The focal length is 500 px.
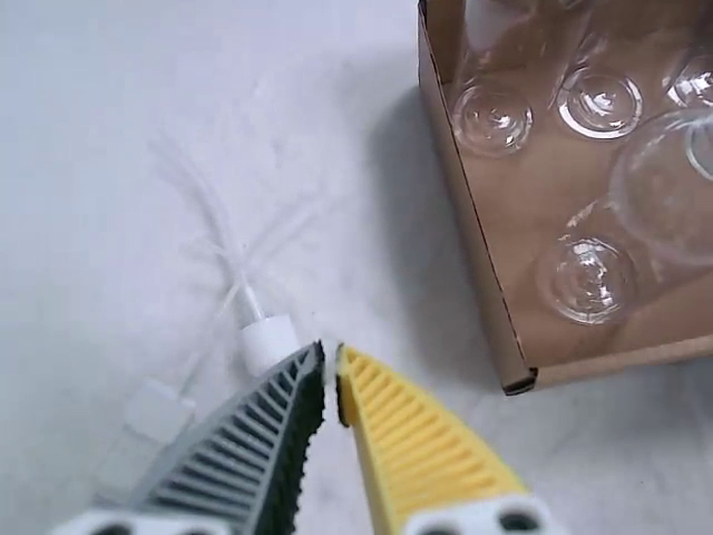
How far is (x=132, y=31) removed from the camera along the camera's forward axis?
0.917 feet

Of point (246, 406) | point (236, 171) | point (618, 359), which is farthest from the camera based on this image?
point (236, 171)

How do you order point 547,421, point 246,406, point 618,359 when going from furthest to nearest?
point 547,421 → point 618,359 → point 246,406

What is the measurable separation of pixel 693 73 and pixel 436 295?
0.534ft

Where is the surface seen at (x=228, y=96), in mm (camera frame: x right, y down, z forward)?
(-67, -89, 261)

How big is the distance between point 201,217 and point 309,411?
0.151m

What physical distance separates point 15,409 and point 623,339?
25.9 cm

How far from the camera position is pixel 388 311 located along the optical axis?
220 mm

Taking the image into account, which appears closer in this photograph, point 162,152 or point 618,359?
point 618,359

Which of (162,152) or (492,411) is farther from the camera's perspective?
(162,152)

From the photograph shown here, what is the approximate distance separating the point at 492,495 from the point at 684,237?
181mm

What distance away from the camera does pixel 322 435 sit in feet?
0.672

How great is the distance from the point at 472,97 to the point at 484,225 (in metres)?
0.061

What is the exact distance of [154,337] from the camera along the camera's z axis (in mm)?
225

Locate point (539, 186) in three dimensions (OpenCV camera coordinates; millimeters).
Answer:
(81, -36, 225)

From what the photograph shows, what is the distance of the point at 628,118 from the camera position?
0.232m

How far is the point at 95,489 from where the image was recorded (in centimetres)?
20.6

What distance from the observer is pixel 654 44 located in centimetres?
23.3

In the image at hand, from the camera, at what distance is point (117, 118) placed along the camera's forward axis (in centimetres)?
26.2

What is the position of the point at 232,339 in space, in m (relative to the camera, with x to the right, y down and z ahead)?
(-0.055, 0.031, 0.221)

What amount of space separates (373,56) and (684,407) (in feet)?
0.703

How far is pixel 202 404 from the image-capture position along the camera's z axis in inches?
8.37

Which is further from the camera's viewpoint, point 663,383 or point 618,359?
point 663,383
